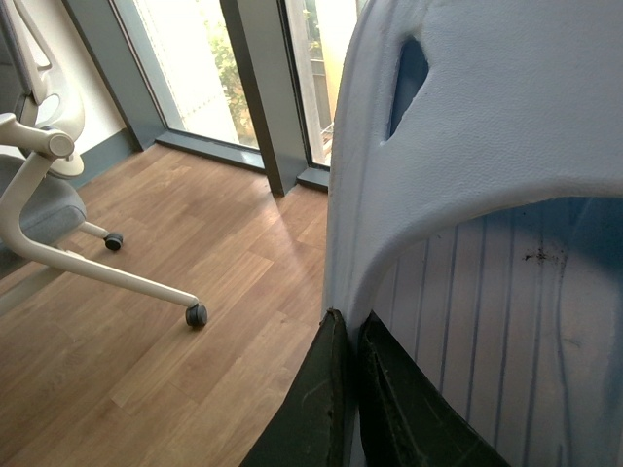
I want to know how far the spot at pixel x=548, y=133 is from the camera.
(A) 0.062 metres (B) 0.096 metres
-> A
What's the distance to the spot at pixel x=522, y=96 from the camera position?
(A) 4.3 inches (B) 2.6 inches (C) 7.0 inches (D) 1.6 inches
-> B
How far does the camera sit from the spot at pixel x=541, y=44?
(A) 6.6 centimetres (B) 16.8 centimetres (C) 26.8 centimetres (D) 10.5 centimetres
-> A
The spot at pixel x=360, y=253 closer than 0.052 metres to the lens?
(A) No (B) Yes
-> A
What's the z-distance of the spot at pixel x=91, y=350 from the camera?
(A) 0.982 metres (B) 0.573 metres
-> A
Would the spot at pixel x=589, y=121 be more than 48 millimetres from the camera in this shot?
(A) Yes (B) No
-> A
